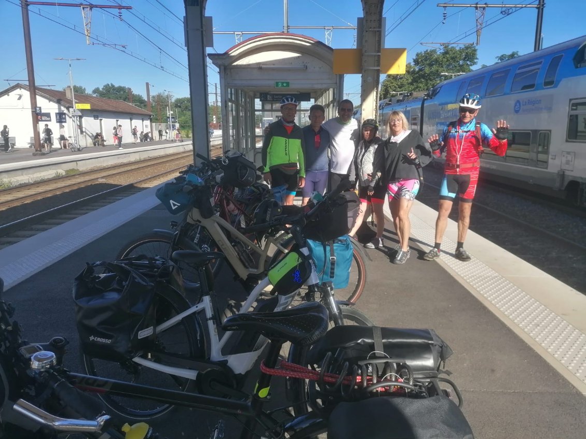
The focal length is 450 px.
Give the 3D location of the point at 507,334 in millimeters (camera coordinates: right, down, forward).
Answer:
(1842, 987, 3816)

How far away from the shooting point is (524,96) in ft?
37.0

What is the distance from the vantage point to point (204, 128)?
6460mm

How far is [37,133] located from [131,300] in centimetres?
3040

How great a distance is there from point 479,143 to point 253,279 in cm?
322

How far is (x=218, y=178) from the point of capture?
4726 mm

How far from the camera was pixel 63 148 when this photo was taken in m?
37.1

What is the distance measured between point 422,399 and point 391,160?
434 cm

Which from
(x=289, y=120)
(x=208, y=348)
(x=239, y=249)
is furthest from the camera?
(x=289, y=120)

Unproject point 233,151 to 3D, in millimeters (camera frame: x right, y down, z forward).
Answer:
(-699, -797, 5214)

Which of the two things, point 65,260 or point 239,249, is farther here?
point 65,260

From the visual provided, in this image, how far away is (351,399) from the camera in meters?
1.83

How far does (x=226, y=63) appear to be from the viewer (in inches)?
348

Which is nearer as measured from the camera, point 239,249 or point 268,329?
point 268,329

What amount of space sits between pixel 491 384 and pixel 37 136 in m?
31.0

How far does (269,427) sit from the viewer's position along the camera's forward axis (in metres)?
2.11

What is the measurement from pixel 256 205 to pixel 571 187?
8083mm

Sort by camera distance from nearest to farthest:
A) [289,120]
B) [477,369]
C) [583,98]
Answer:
[477,369], [289,120], [583,98]

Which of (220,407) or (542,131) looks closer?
(220,407)

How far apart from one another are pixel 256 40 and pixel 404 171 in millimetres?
4716

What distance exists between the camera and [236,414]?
6.95 feet

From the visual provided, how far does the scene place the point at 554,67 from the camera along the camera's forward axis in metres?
10.1

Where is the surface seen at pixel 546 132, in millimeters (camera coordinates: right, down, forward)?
(5900, -2032, 10370)
